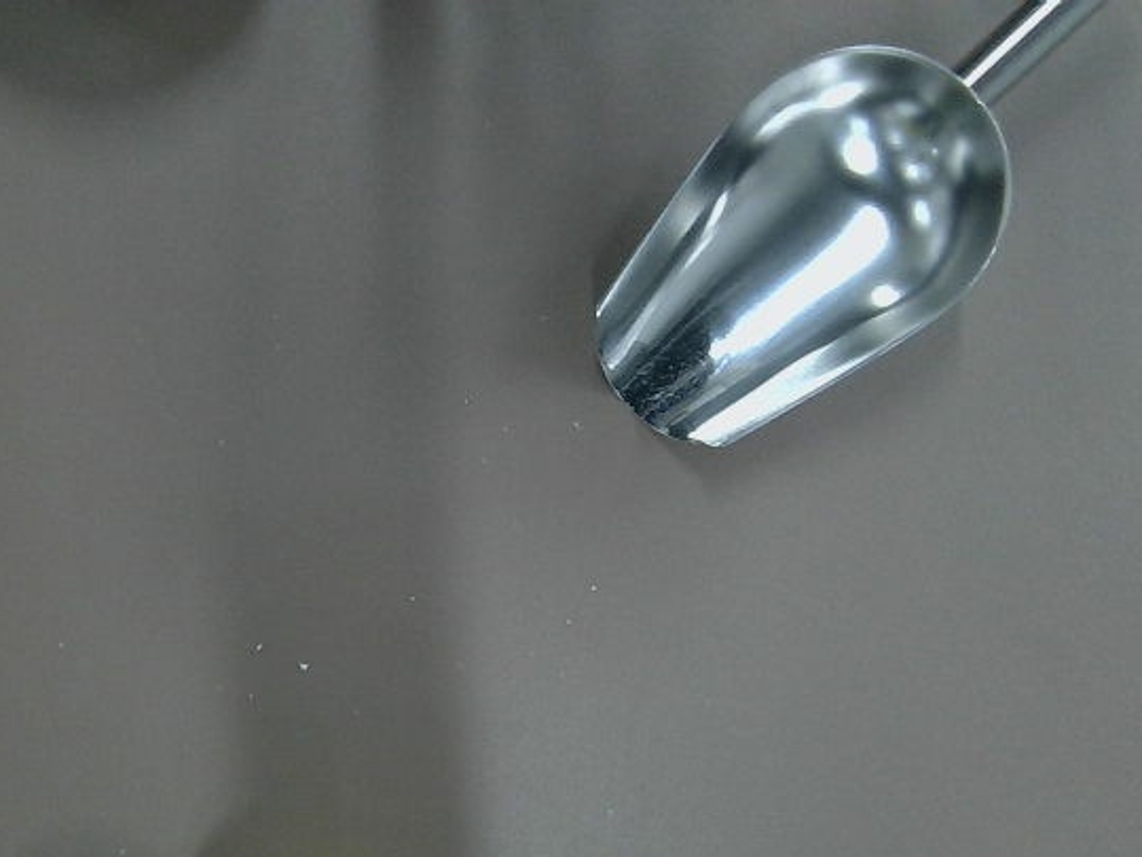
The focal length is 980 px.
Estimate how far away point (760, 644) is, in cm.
36.9
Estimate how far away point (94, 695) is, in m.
0.394
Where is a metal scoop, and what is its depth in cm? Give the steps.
Pixel: (838, 221)
Endpoints: (758, 95), (959, 296)
Size in the image = sqrt((959 - 758)^2 + (296 - 95)^2) = 284 px
Real size ≈ 9.7 cm
Distance from the camera = focal length * real size / size in the image = 980 * 9.7 / 284 = 33.5 cm
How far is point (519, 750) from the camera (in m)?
0.378
